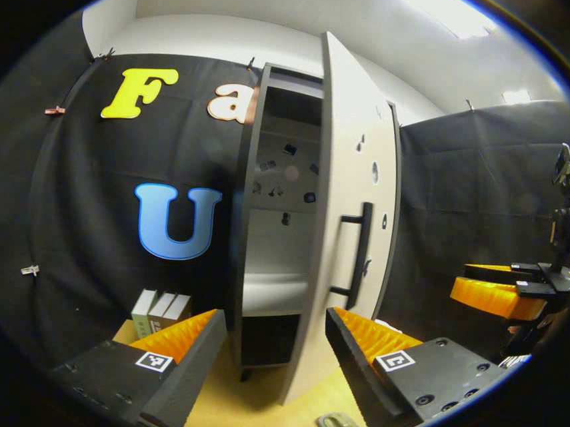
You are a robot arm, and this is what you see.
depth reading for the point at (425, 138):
99.6 cm.
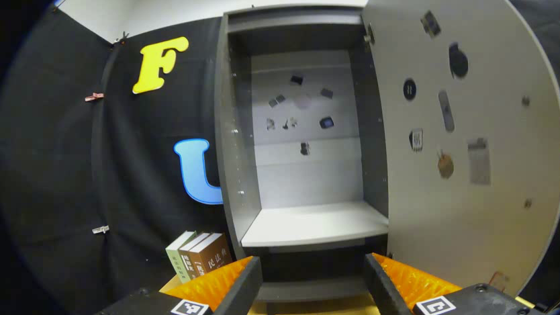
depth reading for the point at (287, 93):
71.3 cm.
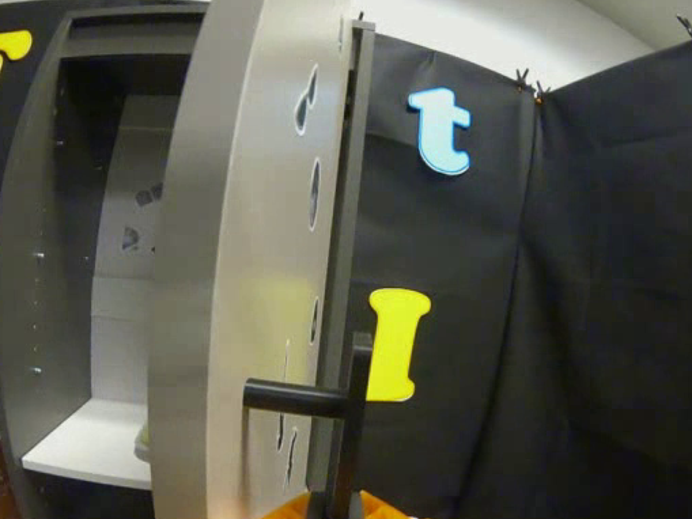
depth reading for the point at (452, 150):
101.0 cm.
